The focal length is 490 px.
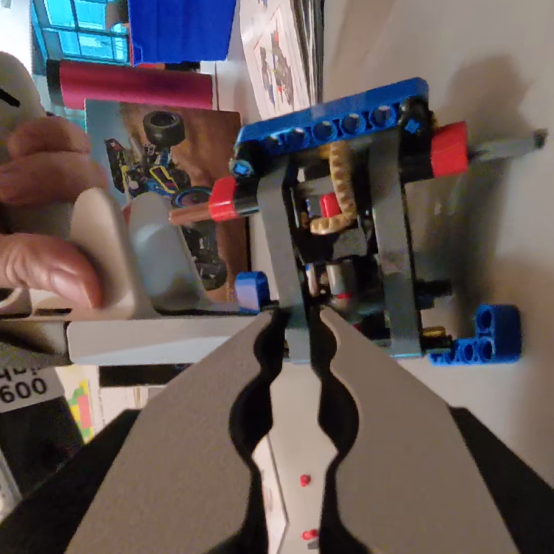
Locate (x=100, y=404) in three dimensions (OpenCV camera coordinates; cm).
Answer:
(-19.1, 14.2, 52.2)

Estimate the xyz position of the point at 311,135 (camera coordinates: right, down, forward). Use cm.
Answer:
(1.0, -3.6, 14.4)

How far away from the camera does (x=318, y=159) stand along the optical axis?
0.481ft

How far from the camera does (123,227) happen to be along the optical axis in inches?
6.75

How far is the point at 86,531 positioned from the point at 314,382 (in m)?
0.23

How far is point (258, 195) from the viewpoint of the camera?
0.474 feet

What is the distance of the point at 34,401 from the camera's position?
0.25 meters

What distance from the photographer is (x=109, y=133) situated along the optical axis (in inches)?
18.82

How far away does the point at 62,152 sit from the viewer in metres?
0.20

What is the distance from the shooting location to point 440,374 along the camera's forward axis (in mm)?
156

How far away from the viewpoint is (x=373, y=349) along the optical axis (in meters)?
0.11

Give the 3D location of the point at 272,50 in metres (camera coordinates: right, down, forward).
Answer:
(-0.002, -0.129, 0.323)

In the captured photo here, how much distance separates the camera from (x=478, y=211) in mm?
142
